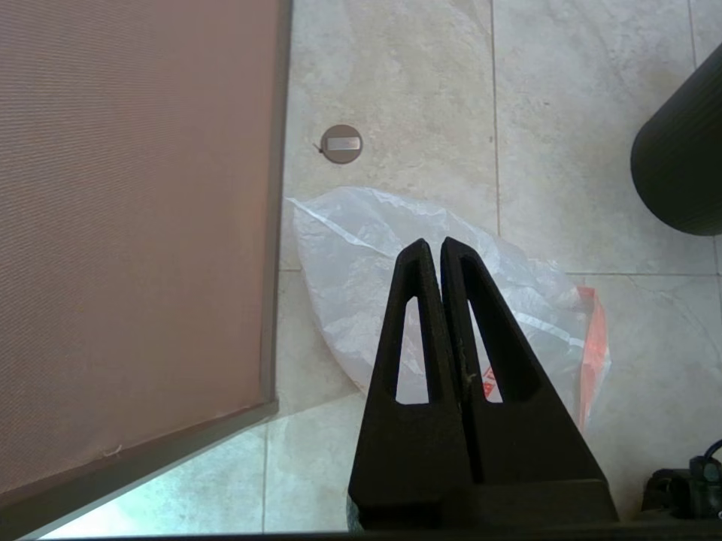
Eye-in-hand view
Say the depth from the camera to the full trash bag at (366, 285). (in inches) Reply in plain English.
The photo places the full trash bag at (366, 285) at a depth of 21 inches.

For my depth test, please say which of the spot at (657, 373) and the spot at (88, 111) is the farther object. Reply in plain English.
Comparing how far the spot at (657, 373) and the spot at (88, 111) are from the camera, the farther is the spot at (657, 373).

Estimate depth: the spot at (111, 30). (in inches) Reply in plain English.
The range from the camera to the spot at (111, 30) is 12 inches.

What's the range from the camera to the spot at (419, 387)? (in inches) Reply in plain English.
From the look of it, the spot at (419, 387) is 22 inches from the camera.

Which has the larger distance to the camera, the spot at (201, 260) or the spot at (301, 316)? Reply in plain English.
Of the spot at (201, 260) and the spot at (301, 316), the camera is farther from the spot at (301, 316).

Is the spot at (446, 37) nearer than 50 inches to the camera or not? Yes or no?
Yes

